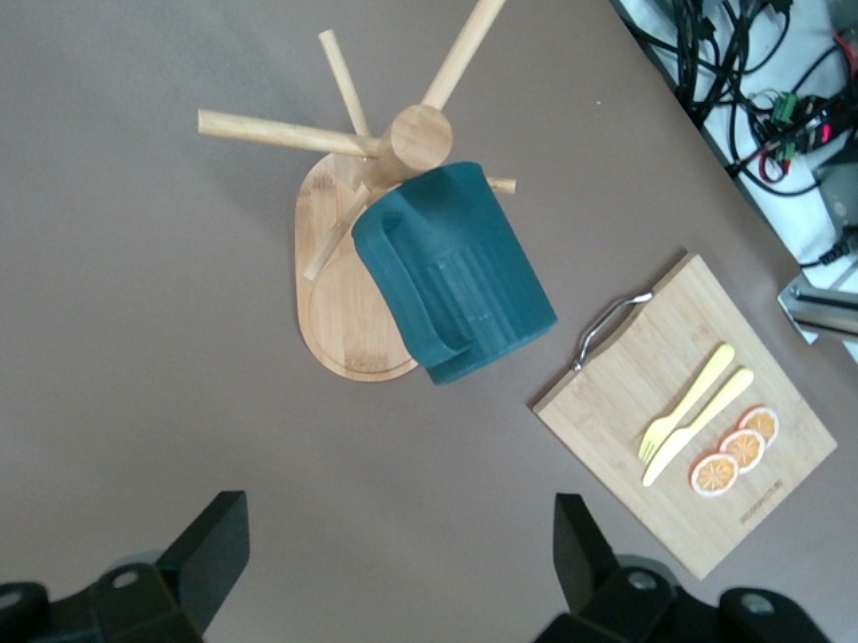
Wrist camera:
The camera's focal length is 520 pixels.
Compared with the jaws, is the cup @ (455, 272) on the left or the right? right
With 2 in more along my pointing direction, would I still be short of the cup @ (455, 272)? yes
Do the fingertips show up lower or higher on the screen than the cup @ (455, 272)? lower
